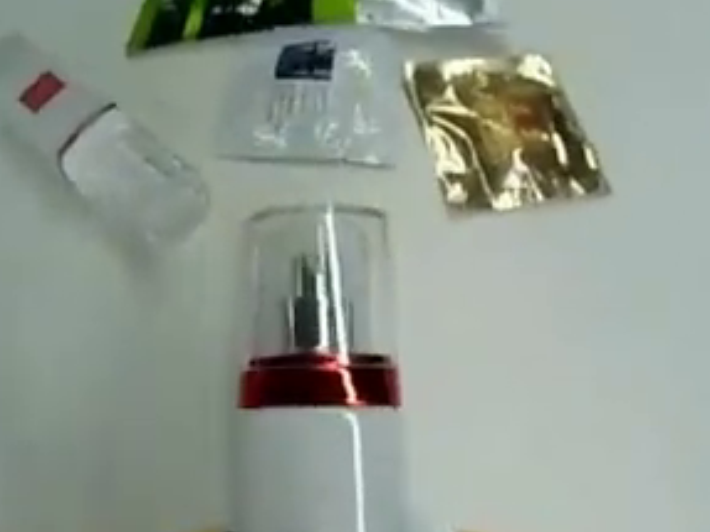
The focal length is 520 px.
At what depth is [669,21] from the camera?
212 mm

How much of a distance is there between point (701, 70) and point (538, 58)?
0.093 metres

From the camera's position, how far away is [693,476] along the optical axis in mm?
137

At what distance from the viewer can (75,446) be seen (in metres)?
0.138

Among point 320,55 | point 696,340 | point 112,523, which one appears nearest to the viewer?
point 112,523

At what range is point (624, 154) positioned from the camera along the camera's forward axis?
179 mm

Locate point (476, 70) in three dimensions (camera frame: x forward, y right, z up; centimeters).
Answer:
(18.9, 4.6, 7.6)

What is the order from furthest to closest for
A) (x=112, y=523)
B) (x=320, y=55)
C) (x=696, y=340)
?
(x=320, y=55)
(x=696, y=340)
(x=112, y=523)

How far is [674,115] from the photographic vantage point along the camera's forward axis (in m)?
0.188

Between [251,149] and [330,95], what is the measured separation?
1.38 inches

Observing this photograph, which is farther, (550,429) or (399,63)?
(399,63)

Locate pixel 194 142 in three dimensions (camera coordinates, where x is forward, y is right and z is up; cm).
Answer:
(17.6, -5.6, 4.5)

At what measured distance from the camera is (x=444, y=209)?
6.61 inches

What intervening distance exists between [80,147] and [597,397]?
0.581 ft

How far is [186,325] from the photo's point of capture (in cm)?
15.3

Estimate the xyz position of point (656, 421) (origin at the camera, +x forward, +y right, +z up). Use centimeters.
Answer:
(14.4, 9.8, -4.8)

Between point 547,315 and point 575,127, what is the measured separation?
2.99 inches

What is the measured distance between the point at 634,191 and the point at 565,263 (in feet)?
0.148

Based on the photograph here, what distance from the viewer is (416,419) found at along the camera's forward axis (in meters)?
0.144

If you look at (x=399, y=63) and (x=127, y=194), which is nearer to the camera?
(x=127, y=194)

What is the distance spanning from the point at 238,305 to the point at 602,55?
182mm

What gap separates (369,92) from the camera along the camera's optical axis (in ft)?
0.601
